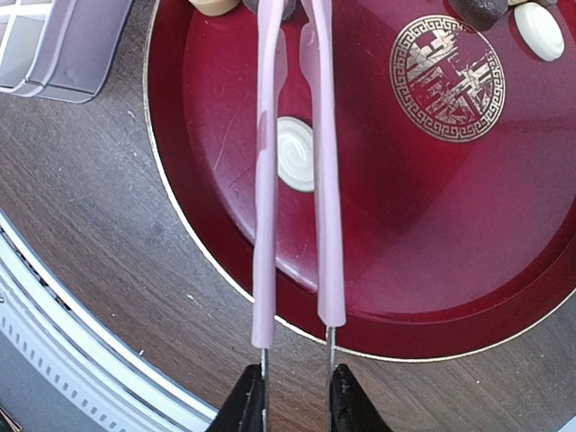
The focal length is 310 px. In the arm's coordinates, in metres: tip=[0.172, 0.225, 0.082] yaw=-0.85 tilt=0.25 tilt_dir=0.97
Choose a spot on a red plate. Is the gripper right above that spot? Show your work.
Red plate: pixel (456, 123)
Where the gripper would land: (304, 297)
Gap right in the picture ≈ 0.080 m
Gap up in the picture ≈ 0.089 m
Picture right, in the arm's axes = (cos(yaw), sin(yaw)) = (cos(-0.85), sin(-0.85)) = (0.660, -0.751)
Picture up, in the arm's axes = (-sin(yaw), cos(yaw)) = (0.751, 0.660)
Move = gap right × picture right + gap up × picture up = 0.080 × (0.660, -0.751) + 0.089 × (0.751, 0.660) = (0.120, -0.001) m
Goal = tip + move = (0.172, 0.225) + (0.120, -0.001) = (0.292, 0.224) m
Distance to move = √(0.120² + (-0.001)²) = 0.120 m
Lined up (within 0.02 m)? 0.120 ≥ 0.02, so no
